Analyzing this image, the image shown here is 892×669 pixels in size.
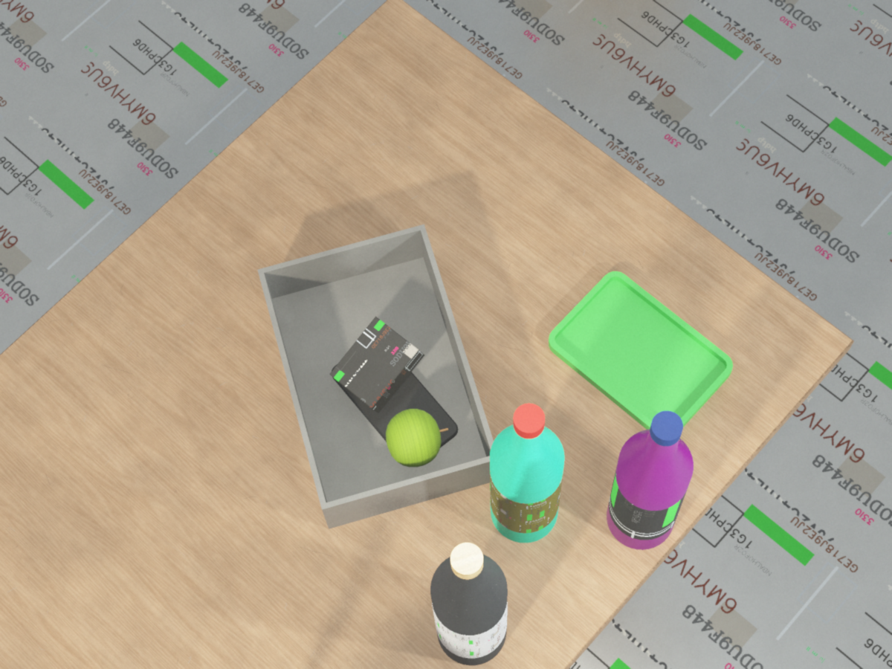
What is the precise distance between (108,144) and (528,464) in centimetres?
169.9

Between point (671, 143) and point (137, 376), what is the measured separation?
1434 millimetres

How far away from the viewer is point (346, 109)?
6.461 feet

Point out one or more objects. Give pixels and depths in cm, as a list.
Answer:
- bottle [470,606]: 149.5 cm

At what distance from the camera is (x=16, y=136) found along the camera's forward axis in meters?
3.009

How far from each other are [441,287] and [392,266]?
0.373ft

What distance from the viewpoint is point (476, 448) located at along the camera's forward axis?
1.784 meters

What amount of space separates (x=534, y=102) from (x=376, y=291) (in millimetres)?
324

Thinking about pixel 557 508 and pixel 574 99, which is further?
pixel 574 99

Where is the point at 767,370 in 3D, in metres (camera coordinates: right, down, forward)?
(0.373, 0.042, 1.814)

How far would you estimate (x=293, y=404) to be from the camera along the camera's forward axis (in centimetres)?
173.4

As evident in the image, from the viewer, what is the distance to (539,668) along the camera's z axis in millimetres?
1686

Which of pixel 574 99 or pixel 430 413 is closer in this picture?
pixel 430 413

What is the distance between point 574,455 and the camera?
1.780 metres

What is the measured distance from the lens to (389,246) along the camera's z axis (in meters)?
1.830

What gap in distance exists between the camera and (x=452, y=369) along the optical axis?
1.823 meters

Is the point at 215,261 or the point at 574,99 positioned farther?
the point at 574,99

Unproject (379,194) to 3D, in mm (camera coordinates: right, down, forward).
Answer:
(-82, -172, 1920)
